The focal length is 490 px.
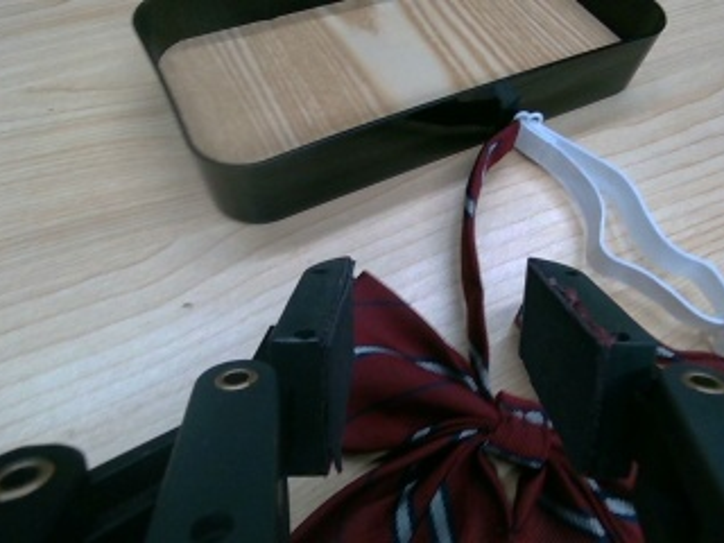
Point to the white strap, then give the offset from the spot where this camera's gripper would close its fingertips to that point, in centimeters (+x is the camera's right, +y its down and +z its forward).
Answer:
[639, 227], offset (8.4, -2.4, 5.9)

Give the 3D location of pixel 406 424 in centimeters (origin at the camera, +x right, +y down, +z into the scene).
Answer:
(1.2, 4.2, 13.3)

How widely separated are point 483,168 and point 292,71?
87mm

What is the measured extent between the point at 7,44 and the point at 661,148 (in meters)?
0.282

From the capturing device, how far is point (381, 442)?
0.132m

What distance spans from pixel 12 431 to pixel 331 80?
15.9 cm

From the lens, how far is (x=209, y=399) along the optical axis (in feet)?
0.216

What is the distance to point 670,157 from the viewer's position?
0.197m

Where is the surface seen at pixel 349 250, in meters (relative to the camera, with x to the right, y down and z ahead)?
(-0.004, -0.007, 0.171)

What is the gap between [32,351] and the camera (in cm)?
15.1

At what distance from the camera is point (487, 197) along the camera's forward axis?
7.24 inches

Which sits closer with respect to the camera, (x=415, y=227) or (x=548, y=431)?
(x=548, y=431)

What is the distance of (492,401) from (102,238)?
137mm

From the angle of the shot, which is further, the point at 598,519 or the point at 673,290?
the point at 673,290

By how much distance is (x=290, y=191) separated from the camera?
6.49 inches

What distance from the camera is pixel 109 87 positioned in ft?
0.679

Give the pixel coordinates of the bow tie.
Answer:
(410, 385)

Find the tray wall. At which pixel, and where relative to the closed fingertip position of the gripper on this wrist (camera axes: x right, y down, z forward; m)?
[365, 148], offset (-0.015, -0.049, 0.052)

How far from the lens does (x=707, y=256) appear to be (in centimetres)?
17.2

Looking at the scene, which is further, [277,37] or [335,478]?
[277,37]
